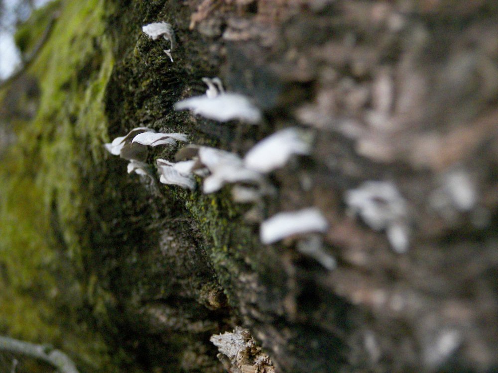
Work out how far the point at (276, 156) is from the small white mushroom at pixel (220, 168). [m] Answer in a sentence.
The estimated distance from the small white mushroom at pixel (220, 168) to the point at (276, 156) is 0.017m.
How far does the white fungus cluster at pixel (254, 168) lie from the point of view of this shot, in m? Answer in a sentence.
The white fungus cluster at pixel (254, 168) lies at roughly 0.122m from the camera.
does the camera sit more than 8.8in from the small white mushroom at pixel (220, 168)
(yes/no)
no
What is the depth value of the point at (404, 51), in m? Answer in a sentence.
The point at (404, 51) has a depth from the camera of 0.110m.
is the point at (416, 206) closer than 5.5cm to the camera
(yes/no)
no
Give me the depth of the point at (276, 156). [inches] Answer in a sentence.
From the lens, the point at (276, 156) is about 4.5in away.
